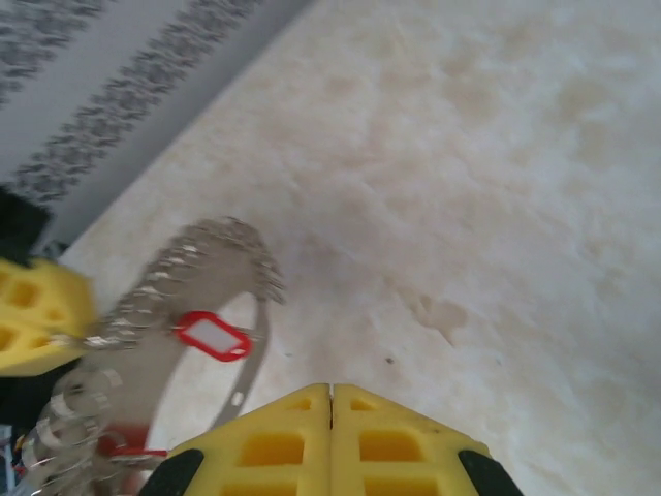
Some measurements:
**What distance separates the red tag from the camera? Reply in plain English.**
The depth at the red tag is 21.5 centimetres.

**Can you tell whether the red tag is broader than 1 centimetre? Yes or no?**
yes

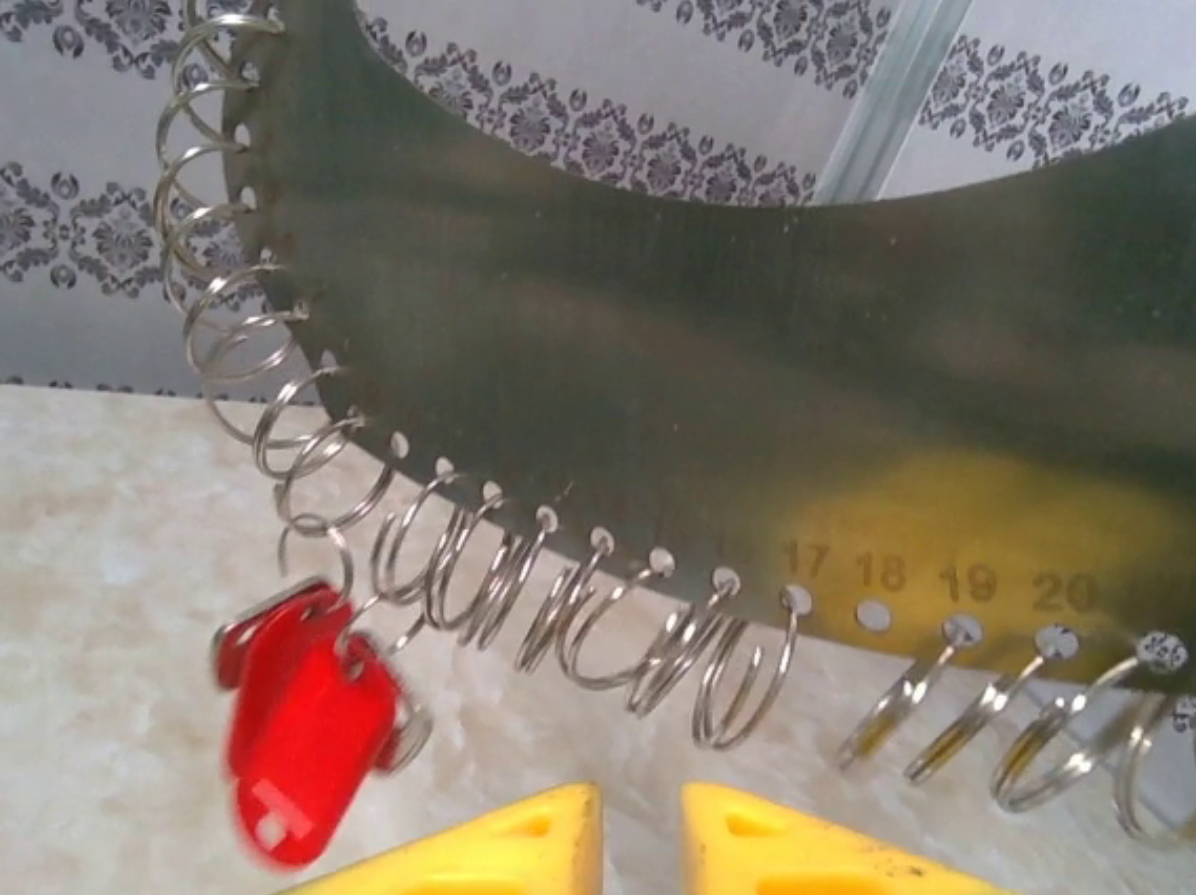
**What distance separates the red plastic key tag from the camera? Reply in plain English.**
The depth at the red plastic key tag is 13.6 centimetres.

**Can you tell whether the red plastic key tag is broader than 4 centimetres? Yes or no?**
no

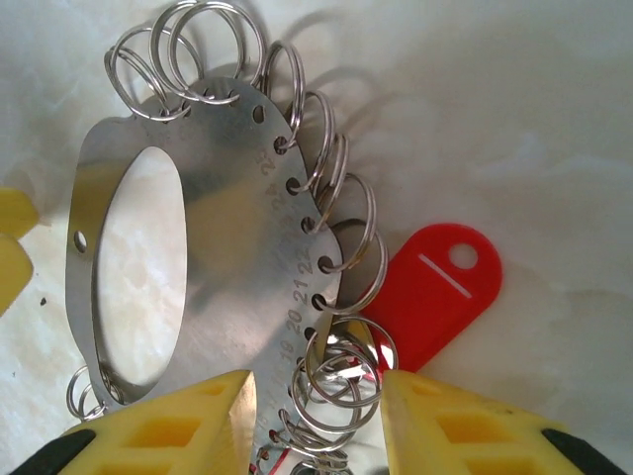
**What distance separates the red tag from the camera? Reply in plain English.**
The depth at the red tag is 8.6 centimetres.

